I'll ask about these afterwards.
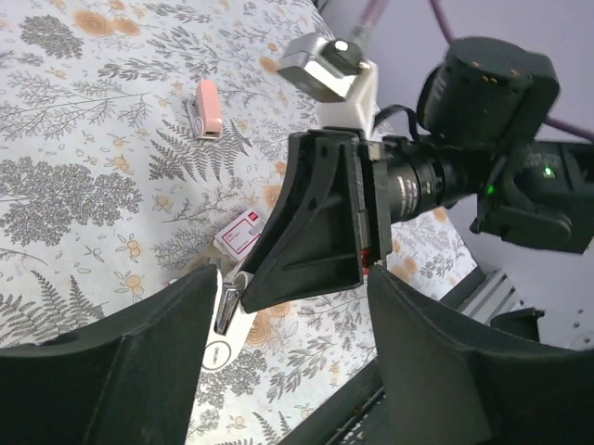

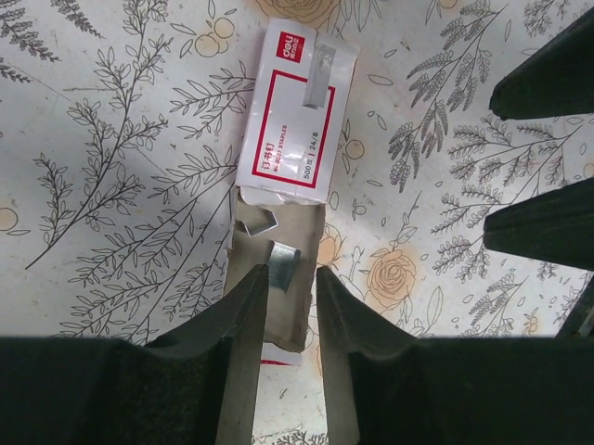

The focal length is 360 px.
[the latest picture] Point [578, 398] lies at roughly 0.03 m from the camera.
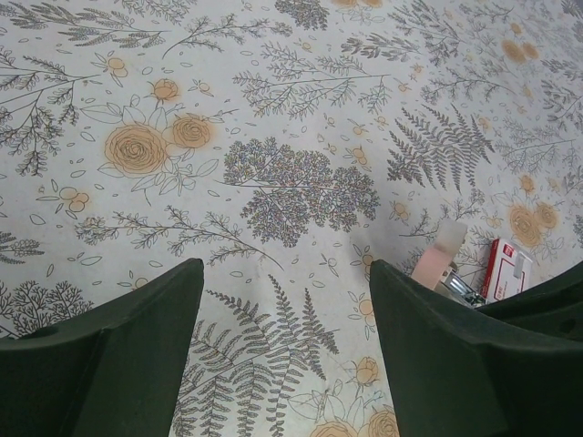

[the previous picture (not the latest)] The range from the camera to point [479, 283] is 0.19 m.
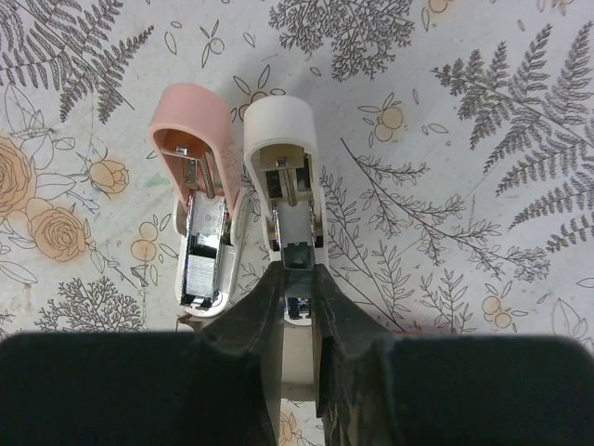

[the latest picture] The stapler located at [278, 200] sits 0.15 m from the camera.
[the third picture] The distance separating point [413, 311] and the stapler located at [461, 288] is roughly 0.21 m.
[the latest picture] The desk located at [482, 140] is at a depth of 0.17 m.
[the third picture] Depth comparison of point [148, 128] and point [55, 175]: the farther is point [148, 128].
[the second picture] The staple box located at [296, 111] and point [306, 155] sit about 0.02 m from each other.
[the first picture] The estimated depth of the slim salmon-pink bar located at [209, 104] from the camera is 0.43 m.
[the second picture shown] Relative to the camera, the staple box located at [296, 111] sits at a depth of 0.15 m.
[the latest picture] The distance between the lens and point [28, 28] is 0.16 m.
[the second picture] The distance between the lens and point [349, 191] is 0.17 m.
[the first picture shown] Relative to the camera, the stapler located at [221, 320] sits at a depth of 0.22 m.
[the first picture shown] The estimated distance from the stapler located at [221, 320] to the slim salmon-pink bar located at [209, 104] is 0.30 m.
